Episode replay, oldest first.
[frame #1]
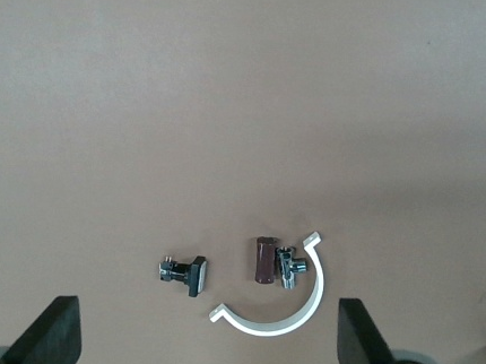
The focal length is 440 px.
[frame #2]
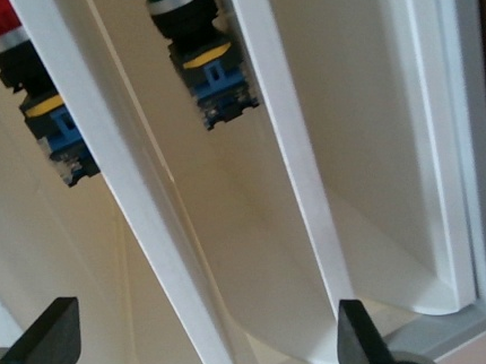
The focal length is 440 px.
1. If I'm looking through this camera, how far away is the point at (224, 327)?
20.4 cm
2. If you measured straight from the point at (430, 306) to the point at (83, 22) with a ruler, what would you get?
23.0 cm
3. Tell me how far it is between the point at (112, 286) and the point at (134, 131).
18.4 cm
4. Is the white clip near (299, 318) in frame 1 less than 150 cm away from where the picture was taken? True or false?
true
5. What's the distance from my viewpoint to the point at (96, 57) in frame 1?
59.2 cm
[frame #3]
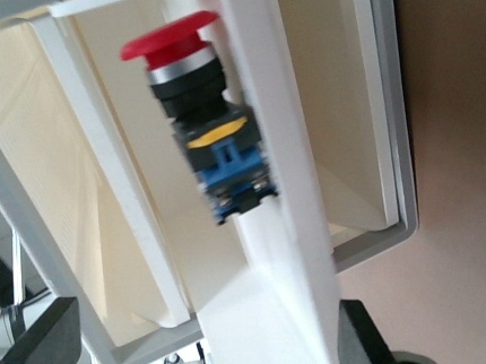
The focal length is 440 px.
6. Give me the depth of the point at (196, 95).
21.2 cm
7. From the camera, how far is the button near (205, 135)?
21.5 cm
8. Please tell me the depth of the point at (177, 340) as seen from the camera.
36.0 cm
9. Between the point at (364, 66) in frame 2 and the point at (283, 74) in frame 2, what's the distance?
9.1 cm
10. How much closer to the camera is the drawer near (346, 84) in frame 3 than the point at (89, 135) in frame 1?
25.3 cm
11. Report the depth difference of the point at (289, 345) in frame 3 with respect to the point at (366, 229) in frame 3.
-6.2 cm
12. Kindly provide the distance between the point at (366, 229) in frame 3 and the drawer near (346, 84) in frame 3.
13.2 cm
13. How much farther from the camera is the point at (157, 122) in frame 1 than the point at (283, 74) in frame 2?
45.2 cm
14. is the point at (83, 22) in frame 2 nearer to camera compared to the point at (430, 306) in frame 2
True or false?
true
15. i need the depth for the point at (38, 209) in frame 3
29.1 cm
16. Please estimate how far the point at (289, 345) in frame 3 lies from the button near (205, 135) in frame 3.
19.8 cm
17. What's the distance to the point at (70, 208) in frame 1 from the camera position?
63.6 cm
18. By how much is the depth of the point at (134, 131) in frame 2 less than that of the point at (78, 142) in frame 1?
43.9 cm
